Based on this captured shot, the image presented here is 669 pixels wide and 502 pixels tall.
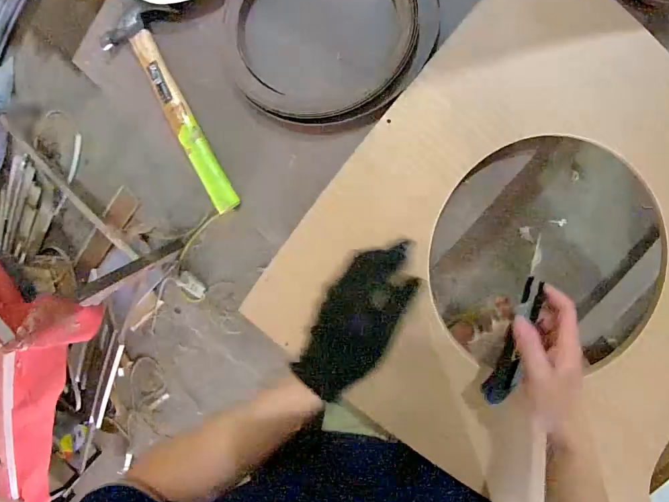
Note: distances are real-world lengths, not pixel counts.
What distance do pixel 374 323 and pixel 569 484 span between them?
268 mm

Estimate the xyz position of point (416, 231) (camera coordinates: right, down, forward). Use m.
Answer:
(0.092, -0.022, 0.461)

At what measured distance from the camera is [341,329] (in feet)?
1.258

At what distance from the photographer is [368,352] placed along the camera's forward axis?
37.7 centimetres

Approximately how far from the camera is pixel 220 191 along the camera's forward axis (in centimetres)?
49.1

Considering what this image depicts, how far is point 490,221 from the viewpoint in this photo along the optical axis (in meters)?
1.158

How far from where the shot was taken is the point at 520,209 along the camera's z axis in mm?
1166

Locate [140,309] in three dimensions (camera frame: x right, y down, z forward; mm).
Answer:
(-749, 222, 1458)

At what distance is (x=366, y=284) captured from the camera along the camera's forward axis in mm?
383

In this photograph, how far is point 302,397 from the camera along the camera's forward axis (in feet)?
1.154

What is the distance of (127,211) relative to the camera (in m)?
1.361

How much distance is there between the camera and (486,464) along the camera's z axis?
488mm

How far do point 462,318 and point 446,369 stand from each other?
813 mm

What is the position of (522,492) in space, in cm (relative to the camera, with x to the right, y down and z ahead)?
(26.7, 35.5, 48.4)
